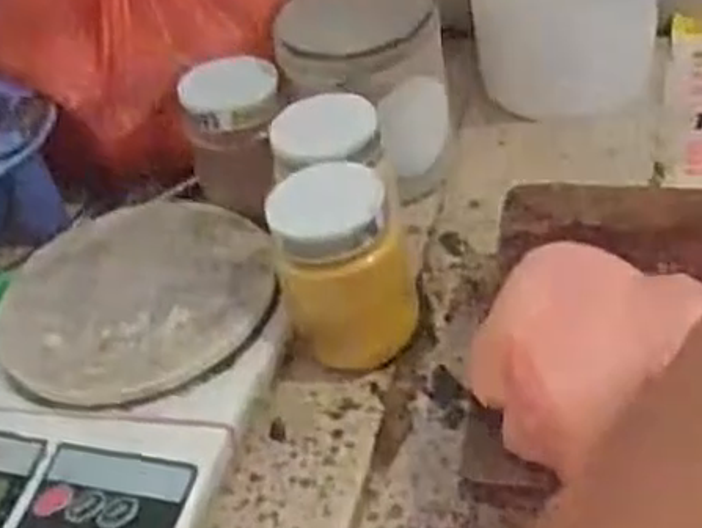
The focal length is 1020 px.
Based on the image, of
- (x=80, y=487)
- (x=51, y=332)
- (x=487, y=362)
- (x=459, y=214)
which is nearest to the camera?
(x=487, y=362)

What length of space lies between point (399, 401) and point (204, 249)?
12.5 centimetres

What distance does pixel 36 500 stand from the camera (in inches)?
17.15

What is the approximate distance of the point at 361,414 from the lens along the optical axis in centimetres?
46.5

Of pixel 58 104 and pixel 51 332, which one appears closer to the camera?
pixel 51 332

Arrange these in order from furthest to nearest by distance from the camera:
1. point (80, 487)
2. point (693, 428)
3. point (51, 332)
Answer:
point (51, 332), point (80, 487), point (693, 428)

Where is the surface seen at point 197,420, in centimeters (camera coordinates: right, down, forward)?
(-6.5, 6.6, 44.1)

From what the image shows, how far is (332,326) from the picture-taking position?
1.507ft

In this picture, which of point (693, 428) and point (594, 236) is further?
point (594, 236)

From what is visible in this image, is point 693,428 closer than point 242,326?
Yes

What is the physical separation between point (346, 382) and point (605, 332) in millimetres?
150

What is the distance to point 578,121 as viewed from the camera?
1.940ft

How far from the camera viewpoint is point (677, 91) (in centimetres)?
60.3

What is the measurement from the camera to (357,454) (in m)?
0.449

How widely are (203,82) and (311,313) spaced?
155 millimetres

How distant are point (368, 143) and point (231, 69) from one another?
9.5 cm

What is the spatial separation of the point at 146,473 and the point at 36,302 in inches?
4.80

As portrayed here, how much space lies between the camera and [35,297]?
0.507 meters

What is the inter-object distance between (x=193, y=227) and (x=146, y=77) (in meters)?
0.116

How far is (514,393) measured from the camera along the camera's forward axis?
37.8cm

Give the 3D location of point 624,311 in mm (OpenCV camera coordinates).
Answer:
(100, 18, 373)

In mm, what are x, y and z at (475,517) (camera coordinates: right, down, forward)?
(50, 101, 415)

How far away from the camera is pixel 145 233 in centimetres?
52.7
